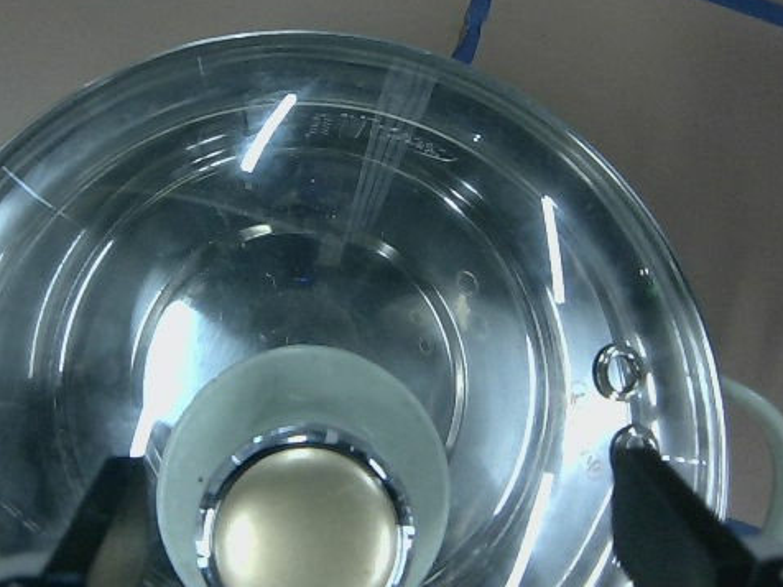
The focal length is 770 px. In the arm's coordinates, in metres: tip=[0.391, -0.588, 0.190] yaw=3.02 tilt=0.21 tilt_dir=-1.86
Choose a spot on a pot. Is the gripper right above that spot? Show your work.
Pot: pixel (53, 344)
Where the gripper would land: (373, 467)
Gap right in the picture ≈ -0.098 m
Gap up in the picture ≈ 0.017 m
Picture right, in the arm's axes = (cos(yaw), sin(yaw)) = (cos(3.02), sin(3.02)) = (-0.993, 0.121)
Picture up, in the arm's axes = (-sin(yaw), cos(yaw)) = (-0.121, -0.993)
Move = gap right × picture right + gap up × picture up = -0.098 × (-0.993, 0.121) + 0.017 × (-0.121, -0.993) = (0.095, -0.029) m
Goal = tip + move = (0.391, -0.588) + (0.095, -0.029) = (0.486, -0.617) m
Length of the move = √(0.095² + (-0.029)²) = 0.099 m
Lined up (within 0.02 m)? 0.099 ≥ 0.02, so no
